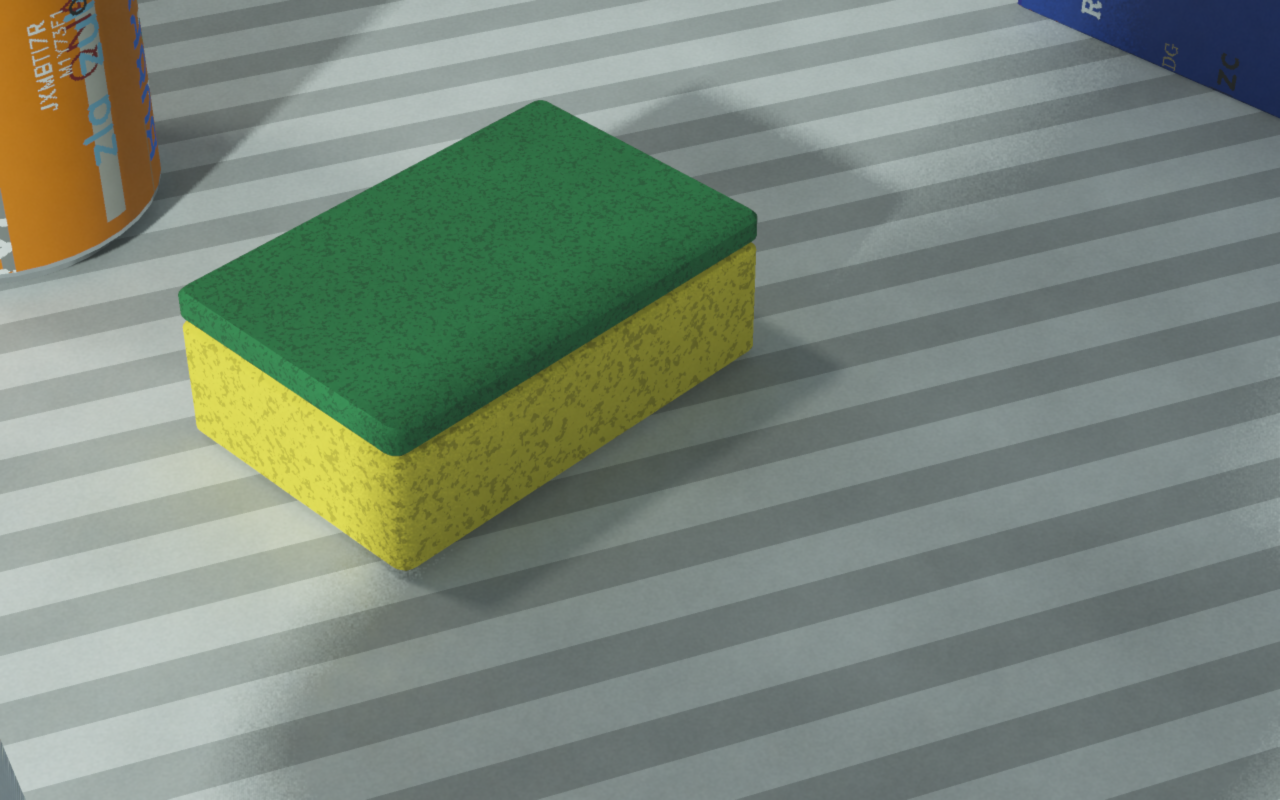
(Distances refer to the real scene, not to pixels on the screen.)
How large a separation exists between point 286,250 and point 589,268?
0.176 feet

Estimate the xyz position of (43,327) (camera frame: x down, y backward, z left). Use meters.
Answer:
(-0.014, -0.474, 0.113)

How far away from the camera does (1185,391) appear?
0.458 meters

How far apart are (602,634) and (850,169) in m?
0.147

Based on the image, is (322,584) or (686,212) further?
(686,212)

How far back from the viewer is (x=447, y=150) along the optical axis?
463 mm

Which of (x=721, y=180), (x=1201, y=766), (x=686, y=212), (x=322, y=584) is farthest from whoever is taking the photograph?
(x=721, y=180)

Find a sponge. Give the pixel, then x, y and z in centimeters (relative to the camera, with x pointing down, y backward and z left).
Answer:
(469, 328), at (-1.2, -42.0, 2.9)

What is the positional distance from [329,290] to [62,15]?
78 millimetres

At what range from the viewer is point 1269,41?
0.524 metres

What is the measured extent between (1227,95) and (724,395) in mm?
152

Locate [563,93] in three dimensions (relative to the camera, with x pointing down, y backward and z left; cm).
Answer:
(-6.6, -54.0, 1.7)

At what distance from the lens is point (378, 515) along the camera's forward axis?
0.413 metres

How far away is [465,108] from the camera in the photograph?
535 millimetres

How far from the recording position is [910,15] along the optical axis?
566mm

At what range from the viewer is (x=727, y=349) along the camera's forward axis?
459 mm

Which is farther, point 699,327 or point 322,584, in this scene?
point 699,327

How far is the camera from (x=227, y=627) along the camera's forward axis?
0.409m
